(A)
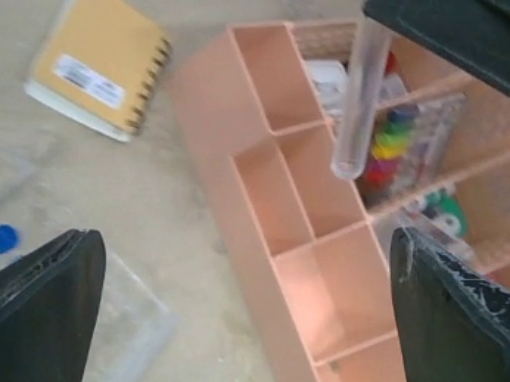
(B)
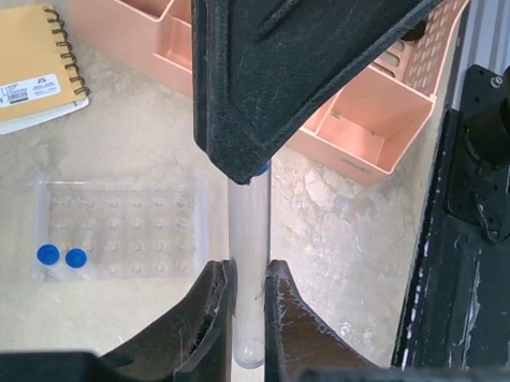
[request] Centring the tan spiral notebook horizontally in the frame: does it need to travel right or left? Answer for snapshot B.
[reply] Right.
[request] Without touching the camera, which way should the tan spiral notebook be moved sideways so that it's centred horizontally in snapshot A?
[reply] Right.
